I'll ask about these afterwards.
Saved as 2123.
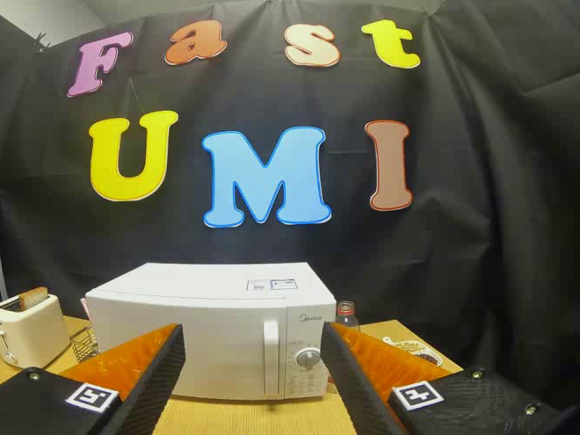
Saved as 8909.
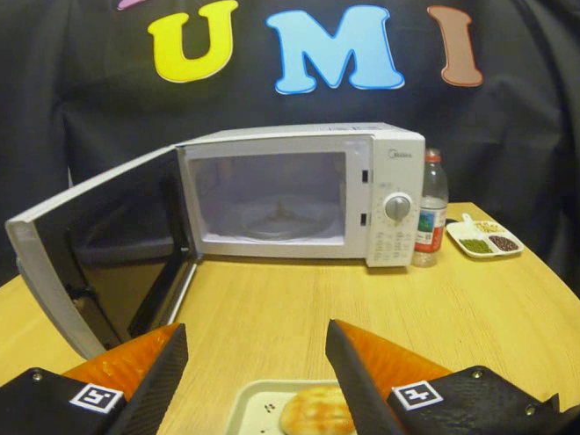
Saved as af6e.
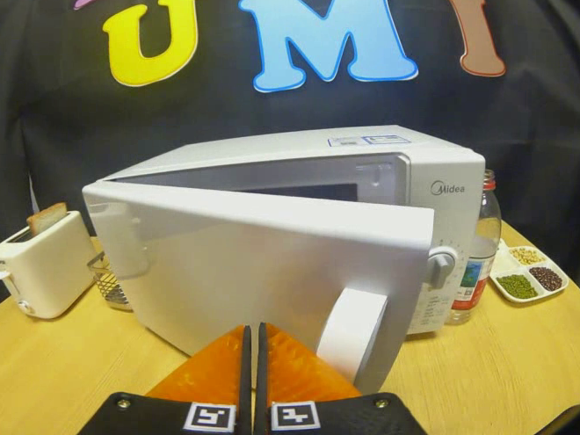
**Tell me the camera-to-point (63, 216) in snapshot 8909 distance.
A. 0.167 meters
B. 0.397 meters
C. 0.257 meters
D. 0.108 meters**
A. 0.167 meters

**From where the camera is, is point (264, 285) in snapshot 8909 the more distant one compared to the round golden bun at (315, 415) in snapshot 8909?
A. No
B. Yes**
B. Yes

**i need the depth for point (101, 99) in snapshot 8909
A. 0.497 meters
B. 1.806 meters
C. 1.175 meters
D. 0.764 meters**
D. 0.764 meters

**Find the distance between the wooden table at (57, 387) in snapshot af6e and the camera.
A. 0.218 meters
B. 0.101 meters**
A. 0.218 meters

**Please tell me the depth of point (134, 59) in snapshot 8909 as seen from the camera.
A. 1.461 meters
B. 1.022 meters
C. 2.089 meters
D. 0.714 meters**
D. 0.714 meters

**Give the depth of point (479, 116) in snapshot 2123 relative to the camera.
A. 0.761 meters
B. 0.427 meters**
A. 0.761 meters

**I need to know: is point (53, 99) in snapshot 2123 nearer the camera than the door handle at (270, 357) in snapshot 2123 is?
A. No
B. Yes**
A. No

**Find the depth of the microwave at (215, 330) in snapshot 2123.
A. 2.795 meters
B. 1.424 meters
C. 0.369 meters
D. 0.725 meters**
C. 0.369 meters

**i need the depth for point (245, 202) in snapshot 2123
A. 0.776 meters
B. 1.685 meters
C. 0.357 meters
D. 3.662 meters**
A. 0.776 meters

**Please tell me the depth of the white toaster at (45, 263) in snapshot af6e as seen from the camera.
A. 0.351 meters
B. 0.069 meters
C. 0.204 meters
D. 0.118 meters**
A. 0.351 meters

